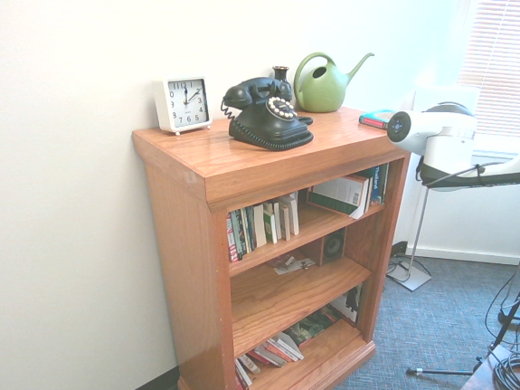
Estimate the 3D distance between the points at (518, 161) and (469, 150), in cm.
11.4
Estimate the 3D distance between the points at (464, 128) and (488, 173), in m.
0.108
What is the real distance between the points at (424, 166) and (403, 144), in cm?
6.7
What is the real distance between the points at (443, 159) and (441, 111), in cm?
10.2
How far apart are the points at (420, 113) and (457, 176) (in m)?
0.157
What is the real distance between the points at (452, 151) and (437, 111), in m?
0.094
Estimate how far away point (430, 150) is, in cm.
77.6
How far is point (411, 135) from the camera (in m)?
0.778
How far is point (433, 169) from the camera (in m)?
0.767
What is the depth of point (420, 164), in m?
0.926
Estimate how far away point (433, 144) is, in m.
0.770
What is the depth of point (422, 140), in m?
0.807
